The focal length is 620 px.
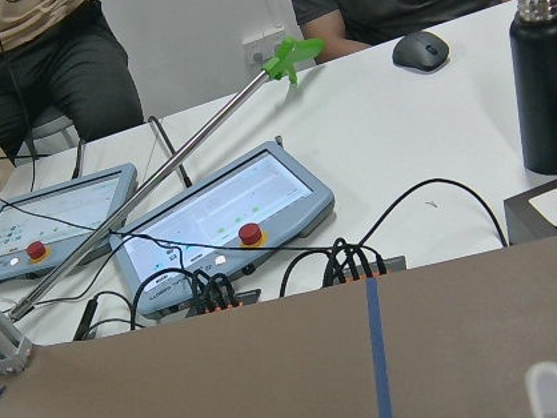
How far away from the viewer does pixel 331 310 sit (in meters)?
0.56

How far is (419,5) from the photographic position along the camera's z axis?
133.0 cm

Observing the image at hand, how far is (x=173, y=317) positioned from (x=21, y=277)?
34.2cm

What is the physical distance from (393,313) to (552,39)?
0.33 meters

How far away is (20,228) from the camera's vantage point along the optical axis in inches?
41.14

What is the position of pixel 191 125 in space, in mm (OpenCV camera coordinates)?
(-167, -158, 1178)

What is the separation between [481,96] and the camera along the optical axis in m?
0.93

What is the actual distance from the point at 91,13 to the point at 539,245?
1.41 m

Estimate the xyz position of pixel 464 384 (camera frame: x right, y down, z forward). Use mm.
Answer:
(137, 130, 459)

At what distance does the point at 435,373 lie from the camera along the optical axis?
47.4 centimetres

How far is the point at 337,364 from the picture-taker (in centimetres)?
51.1

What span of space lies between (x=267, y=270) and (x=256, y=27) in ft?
5.96

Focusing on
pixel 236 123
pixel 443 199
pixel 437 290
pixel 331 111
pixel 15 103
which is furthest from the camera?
pixel 15 103

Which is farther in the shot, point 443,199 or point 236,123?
point 236,123

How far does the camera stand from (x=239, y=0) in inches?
92.81

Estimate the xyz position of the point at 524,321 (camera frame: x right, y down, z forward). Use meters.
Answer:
(0.189, 0.087, 0.484)

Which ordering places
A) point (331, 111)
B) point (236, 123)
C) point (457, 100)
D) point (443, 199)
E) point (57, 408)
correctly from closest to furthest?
1. point (57, 408)
2. point (443, 199)
3. point (457, 100)
4. point (331, 111)
5. point (236, 123)

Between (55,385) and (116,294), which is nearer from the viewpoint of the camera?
(55,385)

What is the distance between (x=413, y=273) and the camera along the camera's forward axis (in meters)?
0.56

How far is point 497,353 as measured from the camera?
47.0 cm

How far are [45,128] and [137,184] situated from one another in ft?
2.18

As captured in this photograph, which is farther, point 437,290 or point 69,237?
point 69,237

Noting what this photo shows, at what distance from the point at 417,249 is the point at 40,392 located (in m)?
0.45
